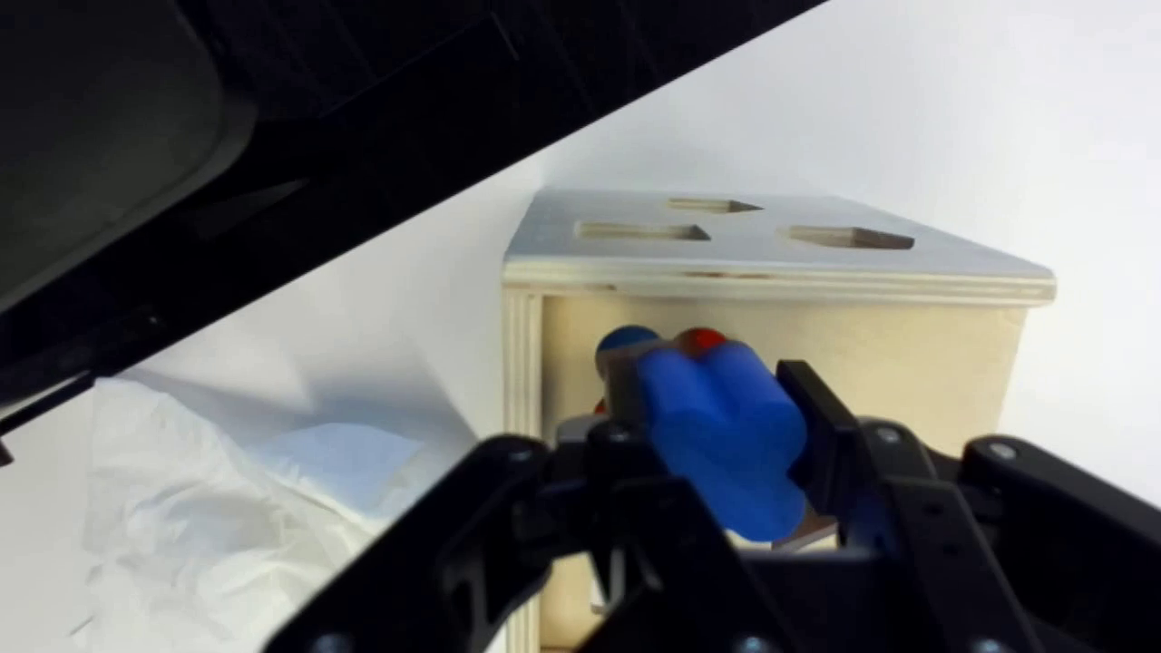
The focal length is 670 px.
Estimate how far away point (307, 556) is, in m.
0.324
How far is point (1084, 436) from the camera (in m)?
0.355
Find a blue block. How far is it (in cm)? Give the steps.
Pixel: (739, 458)
Endpoints: (664, 349), (799, 522)
Span in pixels = √((799 - 664)² + (522 - 349)²) = 219 px
Physical span ≈ 5.0 cm
Depth = focal length · physical span / span in pixels = 670 · 5.0 / 219 = 15.3 cm
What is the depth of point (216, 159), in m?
0.150
